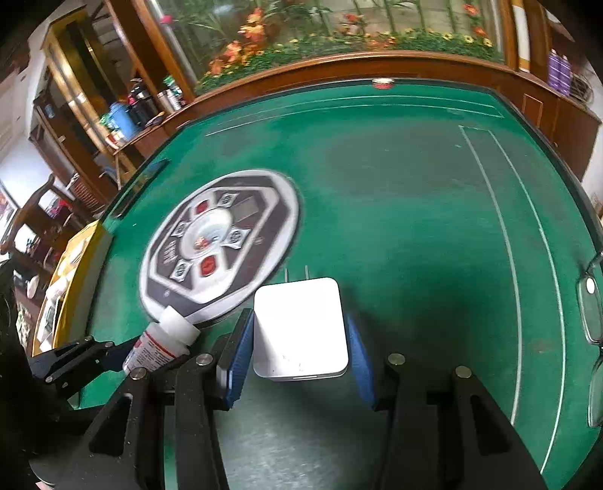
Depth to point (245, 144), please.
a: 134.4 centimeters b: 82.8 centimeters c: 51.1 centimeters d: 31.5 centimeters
d

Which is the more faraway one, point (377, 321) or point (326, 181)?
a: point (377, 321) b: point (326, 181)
b

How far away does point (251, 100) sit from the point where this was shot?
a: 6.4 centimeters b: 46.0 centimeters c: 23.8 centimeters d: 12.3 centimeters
b

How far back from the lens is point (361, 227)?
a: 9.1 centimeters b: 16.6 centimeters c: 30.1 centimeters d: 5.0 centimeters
b

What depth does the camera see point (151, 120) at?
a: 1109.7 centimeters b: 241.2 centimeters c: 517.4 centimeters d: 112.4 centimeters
d

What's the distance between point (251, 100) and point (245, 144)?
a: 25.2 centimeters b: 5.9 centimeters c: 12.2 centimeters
a

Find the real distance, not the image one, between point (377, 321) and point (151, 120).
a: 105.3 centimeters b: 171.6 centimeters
b

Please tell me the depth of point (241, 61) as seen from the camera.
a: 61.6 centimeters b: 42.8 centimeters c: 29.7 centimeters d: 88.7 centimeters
d

